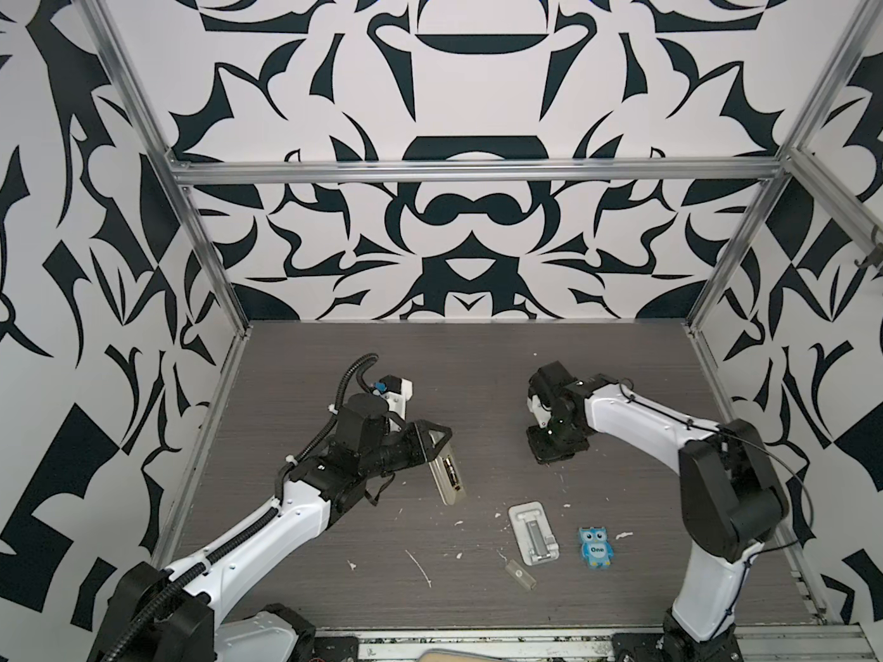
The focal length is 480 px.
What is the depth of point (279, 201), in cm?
101.7
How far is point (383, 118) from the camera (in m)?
0.891
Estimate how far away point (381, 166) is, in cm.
97.2
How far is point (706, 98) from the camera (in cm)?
86.6
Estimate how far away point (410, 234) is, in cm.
108.8
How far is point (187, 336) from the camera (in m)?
1.043
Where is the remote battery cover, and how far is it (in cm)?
(514, 568), 84.4 cm
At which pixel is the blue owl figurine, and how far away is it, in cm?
(596, 548), 85.3 cm
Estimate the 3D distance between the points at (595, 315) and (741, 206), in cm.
39.8
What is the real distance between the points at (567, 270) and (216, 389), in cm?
90.1
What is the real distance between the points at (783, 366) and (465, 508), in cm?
69.1
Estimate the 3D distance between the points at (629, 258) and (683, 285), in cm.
17.3
